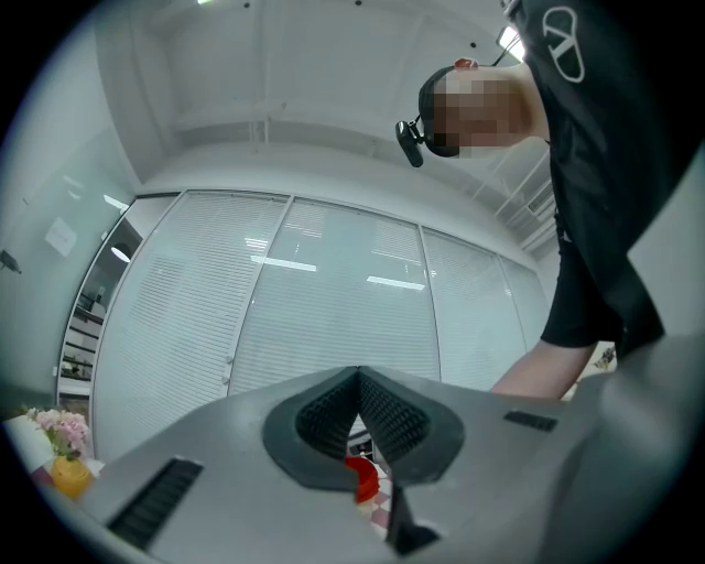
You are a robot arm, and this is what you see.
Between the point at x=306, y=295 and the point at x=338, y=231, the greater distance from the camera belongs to the point at x=338, y=231.
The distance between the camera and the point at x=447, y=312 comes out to 99.0 centimeters.
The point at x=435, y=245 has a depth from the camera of 126.3 centimeters.
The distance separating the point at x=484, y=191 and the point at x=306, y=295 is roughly 264.8 centimeters.
